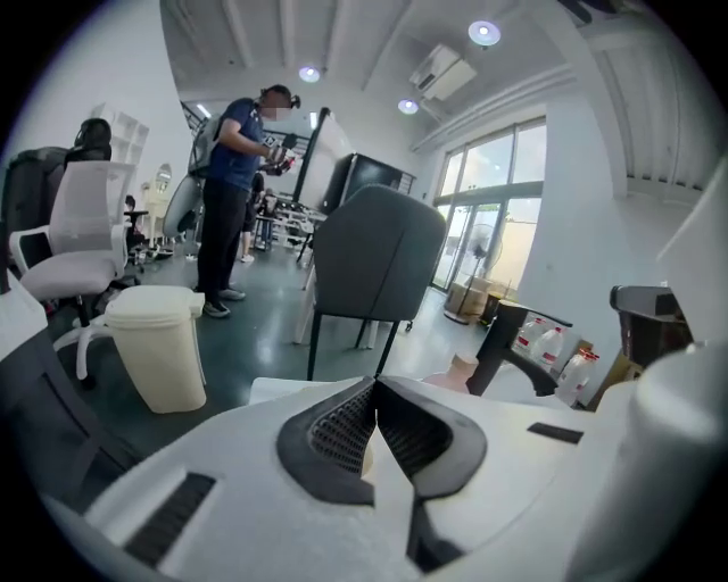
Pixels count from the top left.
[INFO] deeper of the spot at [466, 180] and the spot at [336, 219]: the spot at [466, 180]
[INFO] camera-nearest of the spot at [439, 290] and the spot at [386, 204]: the spot at [386, 204]
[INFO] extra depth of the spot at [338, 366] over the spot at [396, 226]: 455 mm
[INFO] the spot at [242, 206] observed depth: 898 mm
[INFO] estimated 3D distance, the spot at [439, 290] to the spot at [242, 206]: 4193 mm
